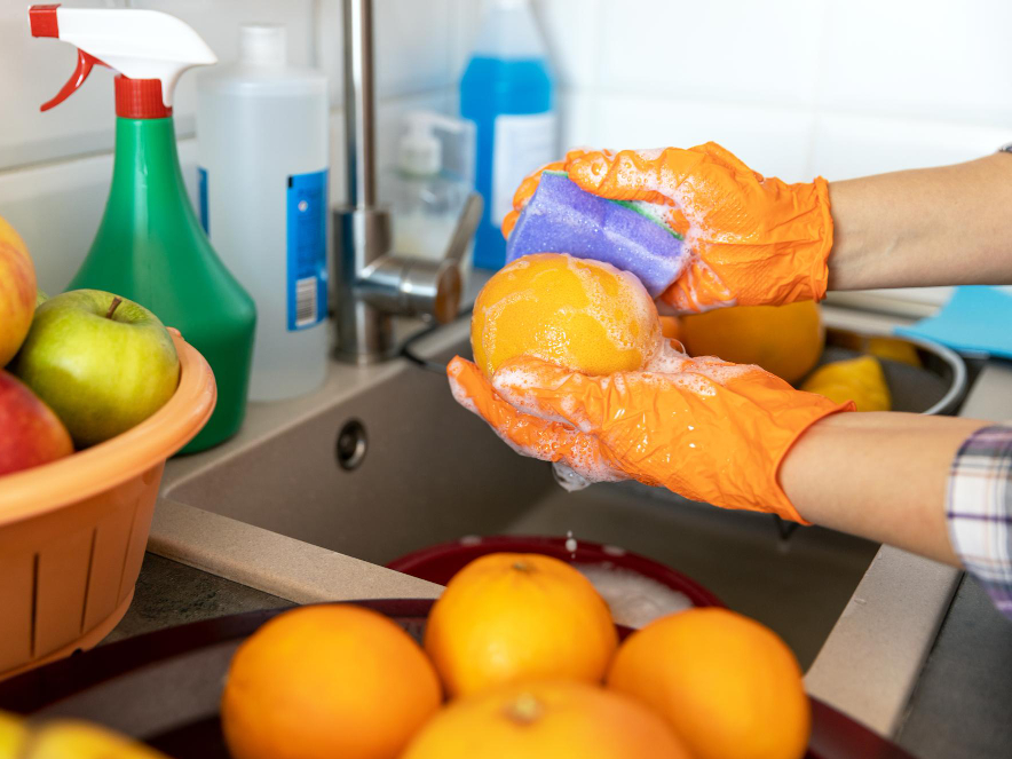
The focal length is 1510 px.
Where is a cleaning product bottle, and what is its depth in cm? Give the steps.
Position in the image: (269, 203)
Edge pixels: (248, 28), (293, 395)
Apparent size = √((293 - 248)² + (395 - 28)²) = 370 px
Physical size ≈ 22.6 cm
Distance from the camera = focal length × physical size / apparent size = 1510 × 22.6 / 370 = 92.2 cm
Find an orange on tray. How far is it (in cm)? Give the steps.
Position in the image: (518, 624)
Edge pixels: (426, 631), (611, 619)
Apparent size = √((611 - 426)² + (631 - 619)²) = 185 px
Physical size ≈ 6.9 cm
Distance from the camera = focal length × physical size / apparent size = 1510 × 6.9 / 185 = 56.3 cm
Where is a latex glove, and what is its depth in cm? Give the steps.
Position in the image: (654, 424)
Edge pixels: (455, 396), (850, 410)
Apparent size = √((850 - 455)² + (410 - 396)²) = 395 px
Physical size ≈ 19.5 cm
Distance from the camera = focal length × physical size / apparent size = 1510 × 19.5 / 395 = 74.5 cm
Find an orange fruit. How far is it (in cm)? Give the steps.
Position in the image: (563, 316)
Edge pixels: (474, 311), (657, 321)
Apparent size = √((657 - 474)² + (321 - 311)²) = 183 px
Physical size ≈ 9.3 cm
Distance from the camera = focal length × physical size / apparent size = 1510 × 9.3 / 183 = 76.7 cm
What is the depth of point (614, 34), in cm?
122.0
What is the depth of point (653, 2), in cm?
119.2
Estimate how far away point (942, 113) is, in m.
1.104
